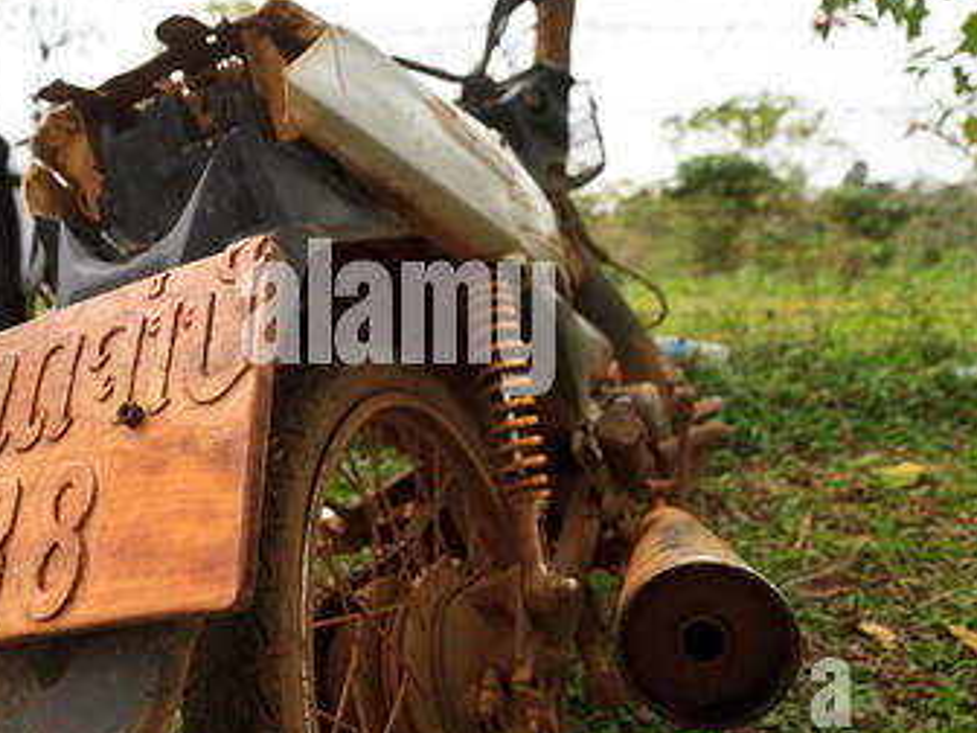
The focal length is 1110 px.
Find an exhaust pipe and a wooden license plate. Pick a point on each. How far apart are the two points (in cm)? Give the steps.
Exhaust pipe: at (702, 626), depth ≈ 78.2 cm
Wooden license plate: at (68, 472), depth ≈ 56.2 cm
Offset across the image ≈ 40.5 cm
Depth offset = 78.2 - 56.2 = 22.0 cm
Straight-line distance = √(offset across the image² + depth offset²) = √(40.5² + 22.0²) = 46.1 cm
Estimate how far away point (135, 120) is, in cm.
74.6
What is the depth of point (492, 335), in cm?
83.1
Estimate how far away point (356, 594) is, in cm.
78.7
